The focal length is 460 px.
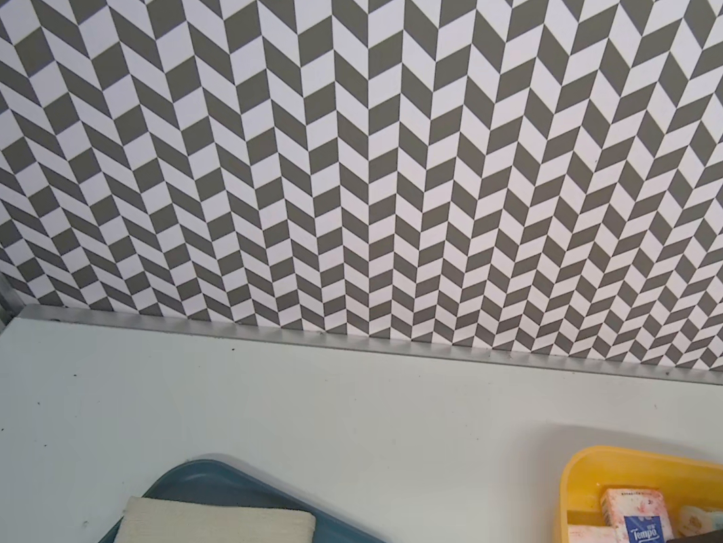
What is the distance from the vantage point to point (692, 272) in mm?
434

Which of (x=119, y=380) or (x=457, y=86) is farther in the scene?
(x=119, y=380)

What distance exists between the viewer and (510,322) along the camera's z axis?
0.498 meters

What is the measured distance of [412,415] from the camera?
0.461 meters

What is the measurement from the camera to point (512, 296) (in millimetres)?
477

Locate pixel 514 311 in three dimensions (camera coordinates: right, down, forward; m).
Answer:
(0.175, 0.043, 0.488)

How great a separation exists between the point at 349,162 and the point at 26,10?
229 millimetres

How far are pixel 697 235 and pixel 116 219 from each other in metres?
0.561

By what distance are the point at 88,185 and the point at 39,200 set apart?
2.12 inches

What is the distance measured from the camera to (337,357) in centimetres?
51.7

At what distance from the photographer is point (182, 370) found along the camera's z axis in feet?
1.654

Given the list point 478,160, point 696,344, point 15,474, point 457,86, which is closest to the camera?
point 457,86

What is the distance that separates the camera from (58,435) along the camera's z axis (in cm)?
45.1

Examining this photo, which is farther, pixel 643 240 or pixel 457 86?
pixel 643 240

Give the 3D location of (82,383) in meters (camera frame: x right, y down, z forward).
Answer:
(-0.262, 0.107, 0.489)

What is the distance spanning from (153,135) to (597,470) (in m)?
0.460

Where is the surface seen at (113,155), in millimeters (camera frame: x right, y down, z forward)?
(-199, -84, 445)

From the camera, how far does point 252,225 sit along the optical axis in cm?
46.5

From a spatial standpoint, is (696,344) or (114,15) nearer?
(114,15)

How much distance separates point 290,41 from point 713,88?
0.326 meters

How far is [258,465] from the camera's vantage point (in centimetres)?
42.2

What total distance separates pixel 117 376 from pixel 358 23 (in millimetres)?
381

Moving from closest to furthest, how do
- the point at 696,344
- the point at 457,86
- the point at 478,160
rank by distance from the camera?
1. the point at 457,86
2. the point at 478,160
3. the point at 696,344
